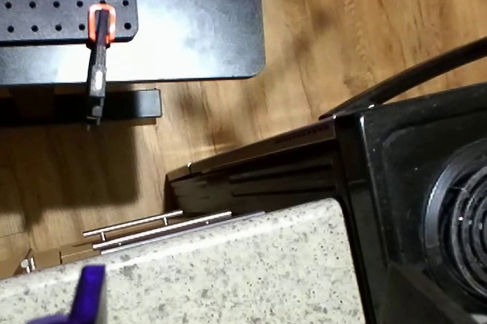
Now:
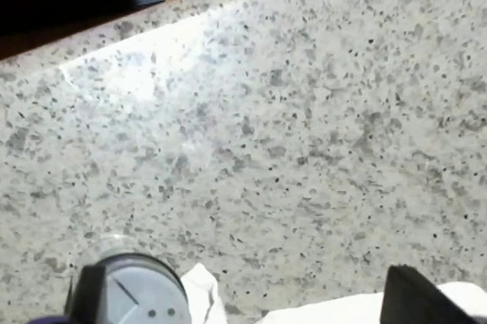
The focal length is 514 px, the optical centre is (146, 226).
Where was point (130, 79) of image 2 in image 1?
[125, 287]
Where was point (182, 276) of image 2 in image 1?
out of view
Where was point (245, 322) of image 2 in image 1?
out of view
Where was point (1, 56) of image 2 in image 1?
[21, 145]
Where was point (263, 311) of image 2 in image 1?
out of view
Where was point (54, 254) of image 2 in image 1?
out of view
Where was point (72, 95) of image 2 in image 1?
hidden
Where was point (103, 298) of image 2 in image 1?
on the gripper
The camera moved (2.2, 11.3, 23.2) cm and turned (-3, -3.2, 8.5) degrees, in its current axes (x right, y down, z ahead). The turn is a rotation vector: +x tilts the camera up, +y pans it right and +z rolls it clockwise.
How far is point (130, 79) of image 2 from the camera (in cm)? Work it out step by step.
In image 1: (125, 287)
Lens distortion: small
Without the rotation = (125, 287) rotated by (3, 3.2, -8.5) degrees = (161, 260)
Parallax in y = 260 - 79 = 181 px
Pixels from centre = 260 - 226 = 34 px
Depth = (focal length · move down - pixels from centre · move ahead) / parallax = (514 · 11.3 - 34 · 23.2) / 181 = (5808.2 - 788.8) / 181 = 5019.4 / 181 = 27.7 cm
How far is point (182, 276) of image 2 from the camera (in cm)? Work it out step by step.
In image 1: out of view, so can't triangulate
Depth ≈ 28.6 cm
